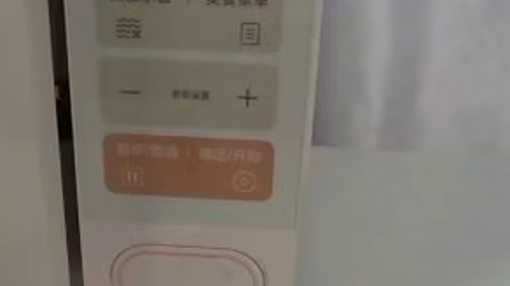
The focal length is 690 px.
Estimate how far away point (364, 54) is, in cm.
54.0
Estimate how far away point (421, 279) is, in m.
0.342
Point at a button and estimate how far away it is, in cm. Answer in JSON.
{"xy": [165, 278], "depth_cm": 25.9}
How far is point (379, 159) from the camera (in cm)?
47.3
